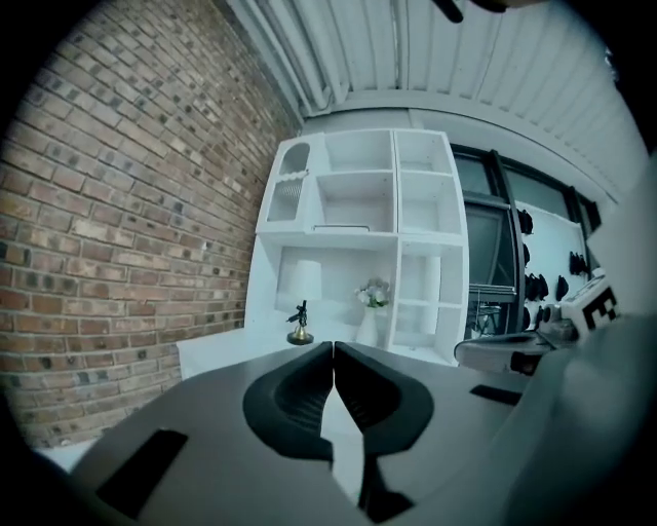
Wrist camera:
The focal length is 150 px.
**Question:** please estimate depth for point 360,228
I need it in cm. Just the number.
**Answer:** 68.9

**Question:** Looking at this photo, what's the depth of point 442,147 (cm)? Just the number.
**Answer:** 60.9

**Question:** dist point 235,251 to point 404,144 (cm)? Just the number.
**Answer:** 116.6

**Question:** How far off is point 442,147 from point 324,181 (cm)? Just the number.
**Answer:** 68.0

**Question:** How much more distant than point 371,305 is point 235,251 (cm)? Just the number.
**Answer:** 11.1

**Question:** Depth of point 277,273 minus depth of point 324,181 (cm)? Just the number.
**Answer:** 19.7

**Question:** Let me check the distance from point 360,228 to point 371,305. I need it in cm. Just the number.
**Answer:** 35.7

**Question:** Tell me the distance from the viewpoint to point 404,144. I need it in cm. Just the number.
**Answer:** 73.1

